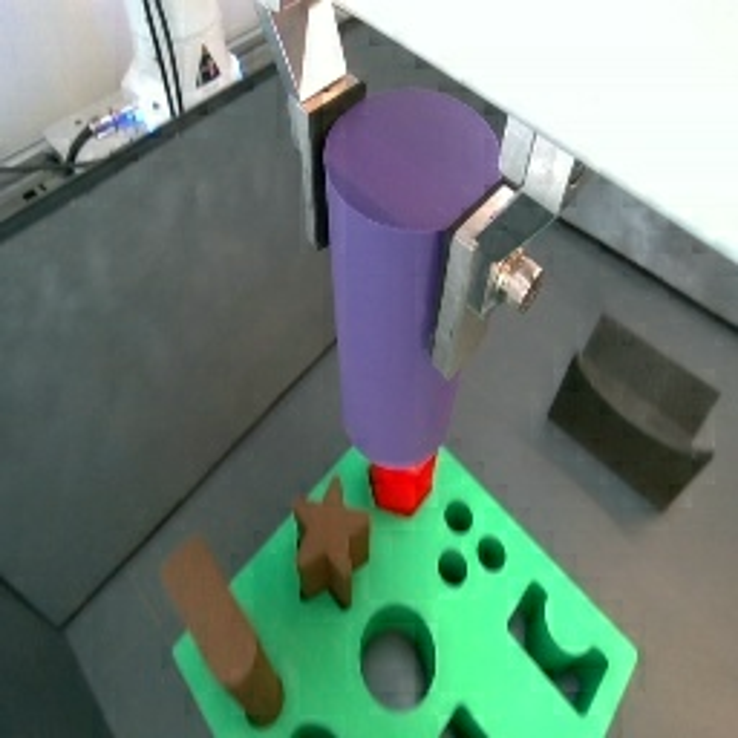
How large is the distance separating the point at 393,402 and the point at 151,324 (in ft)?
1.003

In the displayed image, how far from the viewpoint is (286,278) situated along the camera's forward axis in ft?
1.528

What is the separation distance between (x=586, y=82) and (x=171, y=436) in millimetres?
403

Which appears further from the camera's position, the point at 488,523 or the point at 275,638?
the point at 488,523

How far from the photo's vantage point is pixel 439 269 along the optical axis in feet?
0.413

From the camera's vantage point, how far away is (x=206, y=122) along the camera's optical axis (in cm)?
42.0

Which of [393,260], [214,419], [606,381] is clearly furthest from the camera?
[606,381]

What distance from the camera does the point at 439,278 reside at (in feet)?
0.419

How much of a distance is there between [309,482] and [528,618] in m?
0.206

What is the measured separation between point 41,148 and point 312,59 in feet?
2.544

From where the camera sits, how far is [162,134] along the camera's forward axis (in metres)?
0.439

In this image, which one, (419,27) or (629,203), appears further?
(629,203)

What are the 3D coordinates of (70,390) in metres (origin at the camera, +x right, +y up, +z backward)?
(-0.234, -0.011, -0.361)

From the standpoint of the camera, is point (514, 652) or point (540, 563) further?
point (540, 563)

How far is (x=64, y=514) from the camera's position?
360 mm

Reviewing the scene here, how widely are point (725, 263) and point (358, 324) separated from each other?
1.854 ft

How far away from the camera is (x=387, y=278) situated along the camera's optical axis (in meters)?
0.126

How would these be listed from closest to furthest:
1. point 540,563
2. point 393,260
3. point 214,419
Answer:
point 393,260, point 540,563, point 214,419

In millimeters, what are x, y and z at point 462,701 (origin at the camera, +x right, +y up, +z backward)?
(68, -163, -296)

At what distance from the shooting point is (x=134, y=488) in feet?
1.276

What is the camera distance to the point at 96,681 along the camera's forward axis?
1.132ft

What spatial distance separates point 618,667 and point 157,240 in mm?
438

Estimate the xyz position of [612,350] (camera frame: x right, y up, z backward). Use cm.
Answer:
(26.7, 1.8, -47.5)
